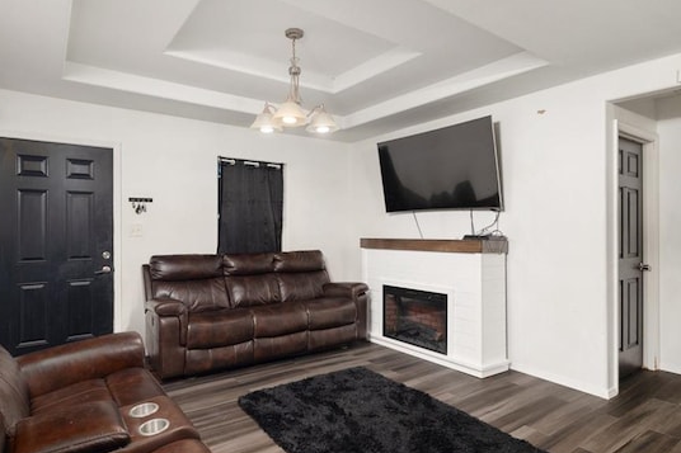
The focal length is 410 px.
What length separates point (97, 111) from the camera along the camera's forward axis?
3702 millimetres

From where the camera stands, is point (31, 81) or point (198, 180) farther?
point (198, 180)

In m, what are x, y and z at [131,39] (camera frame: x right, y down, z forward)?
(-1.44, -1.28, 2.73)

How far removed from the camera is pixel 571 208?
11.0 feet

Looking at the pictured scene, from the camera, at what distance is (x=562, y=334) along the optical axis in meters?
3.41

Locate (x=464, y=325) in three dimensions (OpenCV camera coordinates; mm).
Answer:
(1083, 874, 3690)

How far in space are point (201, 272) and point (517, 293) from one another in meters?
2.93

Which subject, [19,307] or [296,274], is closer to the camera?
[19,307]

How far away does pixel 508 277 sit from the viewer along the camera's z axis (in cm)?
379

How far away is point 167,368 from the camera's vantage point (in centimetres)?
320

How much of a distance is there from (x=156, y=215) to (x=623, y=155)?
424 centimetres

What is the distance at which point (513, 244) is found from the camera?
3.75m

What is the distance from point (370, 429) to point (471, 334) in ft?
4.87

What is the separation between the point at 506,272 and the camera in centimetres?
380

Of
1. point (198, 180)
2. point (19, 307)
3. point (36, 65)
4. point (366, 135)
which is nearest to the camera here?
point (36, 65)

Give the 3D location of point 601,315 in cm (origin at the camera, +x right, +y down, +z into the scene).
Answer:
(193, 66, 318)

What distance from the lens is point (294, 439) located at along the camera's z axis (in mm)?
2364

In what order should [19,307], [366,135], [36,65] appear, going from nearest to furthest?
[36,65] < [19,307] < [366,135]

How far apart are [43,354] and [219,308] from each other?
5.95ft

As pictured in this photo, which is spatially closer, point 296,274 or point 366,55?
point 366,55

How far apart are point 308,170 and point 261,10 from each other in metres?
2.59

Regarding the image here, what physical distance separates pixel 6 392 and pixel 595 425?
10.4 ft

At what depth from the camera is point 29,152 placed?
133 inches
